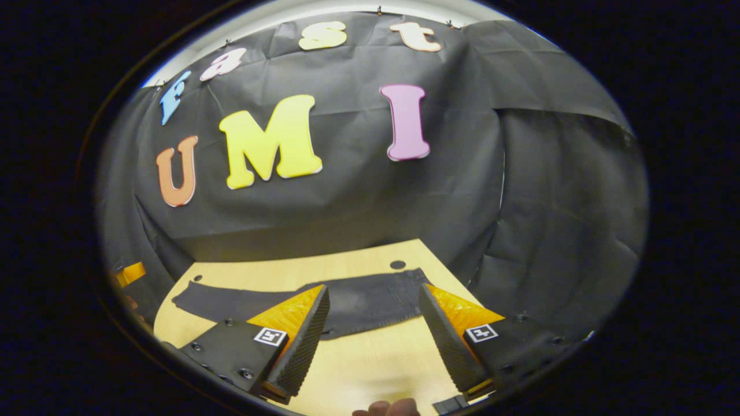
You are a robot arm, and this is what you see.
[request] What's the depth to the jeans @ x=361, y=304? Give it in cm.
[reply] Measured from the camera, the jeans @ x=361, y=304 is 42.3 cm away.
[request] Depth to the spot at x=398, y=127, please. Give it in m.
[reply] Seen from the camera, the spot at x=398, y=127 lies at a depth of 0.586 m.
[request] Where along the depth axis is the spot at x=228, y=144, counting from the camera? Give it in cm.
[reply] The z-distance from the camera to the spot at x=228, y=144 is 48.4 cm.
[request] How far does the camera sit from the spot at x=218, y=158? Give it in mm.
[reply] The camera is separated from the spot at x=218, y=158 by 487 mm.
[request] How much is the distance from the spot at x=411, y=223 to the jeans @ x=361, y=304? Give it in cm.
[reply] The spot at x=411, y=223 and the jeans @ x=361, y=304 sit about 42.1 cm from each other.
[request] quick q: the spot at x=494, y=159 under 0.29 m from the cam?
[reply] Nope
